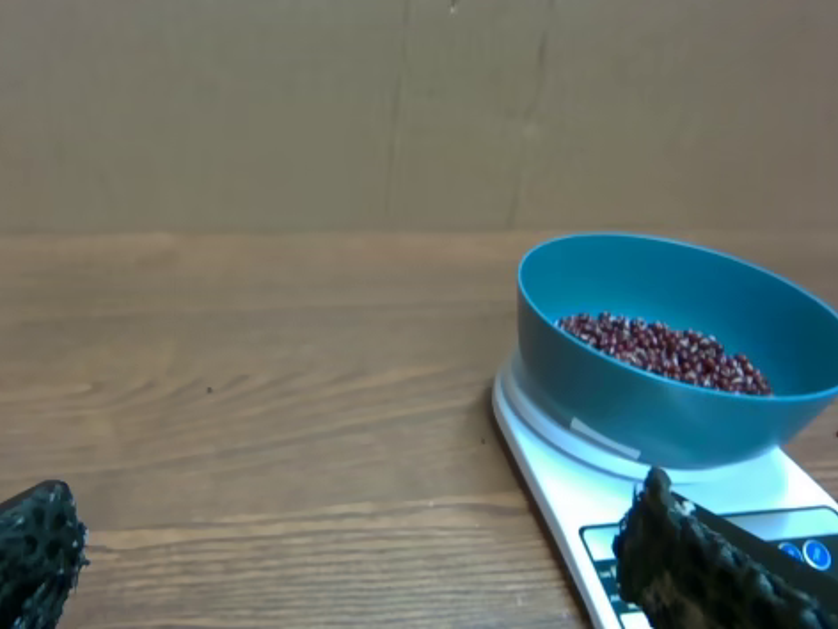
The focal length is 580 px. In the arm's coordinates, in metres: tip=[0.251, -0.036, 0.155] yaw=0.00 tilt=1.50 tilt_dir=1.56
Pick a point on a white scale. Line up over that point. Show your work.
White scale: pixel (758, 493)
Spot straight below the gripper: below the image
Offset right in the image ≈ 0.220 m
Offset up in the image ≈ 0.148 m
Image right, in the arm's axes = (cos(yaw), sin(yaw)) = (cos(0.00), sin(0.00)) = (1.000, 0.000)
Image up, in the arm's axes = (-sin(yaw), cos(yaw)) = (0.000, 1.000)
Move = offset right × image right + offset up × image up = 0.220 × (1.000, 0.000) + 0.148 × (0.000, 1.000) = (0.220, 0.148) m
Target = tip + move = (0.251, -0.036) + (0.220, 0.148) = (0.471, 0.112) m
Distance to move = √(0.220² + 0.148²) = 0.265 m
Lined up already (within 0.02 m)? 0.265 ≥ 0.02, so no
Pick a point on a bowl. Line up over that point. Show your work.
Bowl: pixel (675, 425)
Spot straight below the gripper: below the image
Offset right in the image ≈ 0.147 m
Offset up in the image ≈ 0.133 m
Image right, in the arm's axes = (cos(yaw), sin(yaw)) = (cos(0.00), sin(0.00)) = (1.000, 0.000)
Image up, in the arm's axes = (-sin(yaw), cos(yaw)) = (0.000, 1.000)
Move = offset right × image right + offset up × image up = 0.147 × (1.000, 0.000) + 0.133 × (0.000, 1.000) = (0.147, 0.133) m
Target = tip + move = (0.251, -0.036) + (0.147, 0.133) = (0.398, 0.097) m
Distance to move = √(0.147² + 0.133²) = 0.198 m
Lined up already (within 0.02 m)? 0.198 ≥ 0.02, so no
